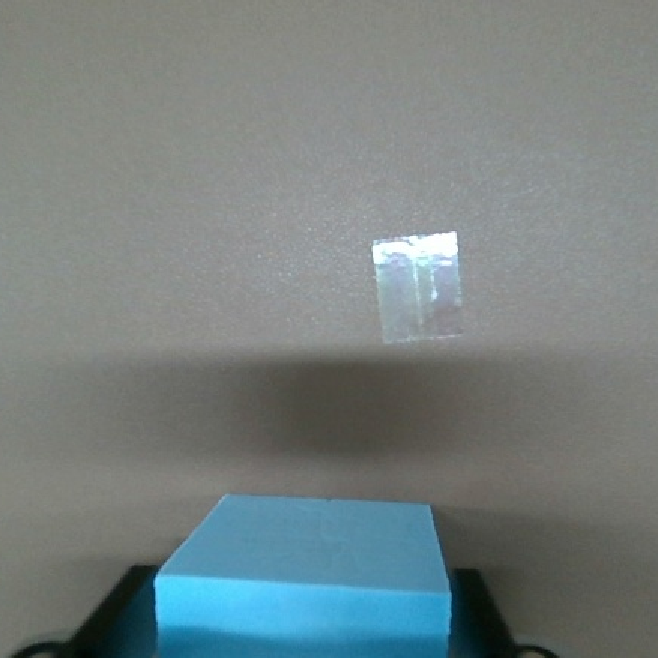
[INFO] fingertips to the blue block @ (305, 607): 46 mm
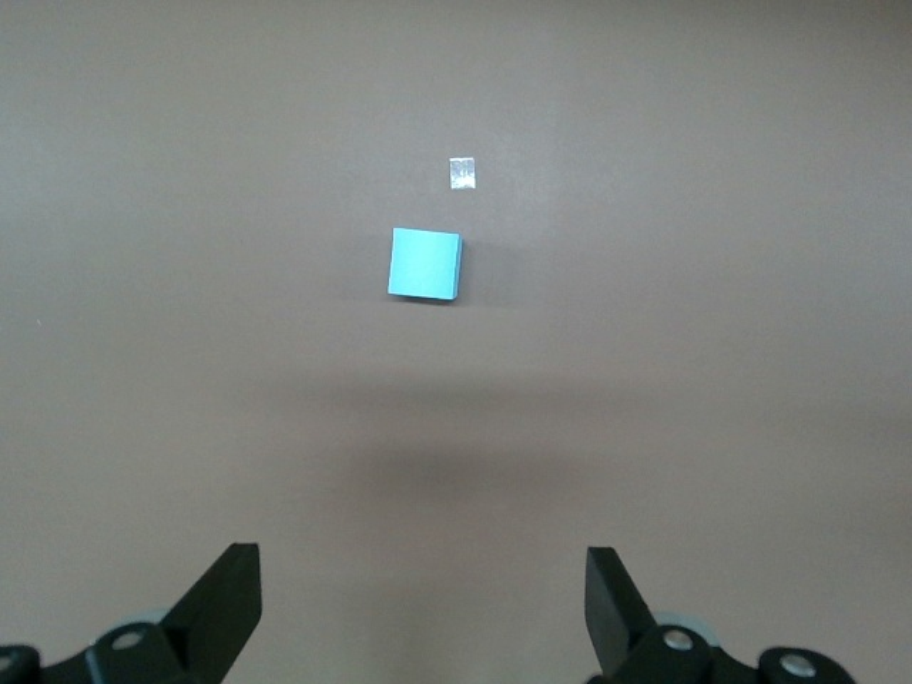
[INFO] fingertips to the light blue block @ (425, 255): 400 mm
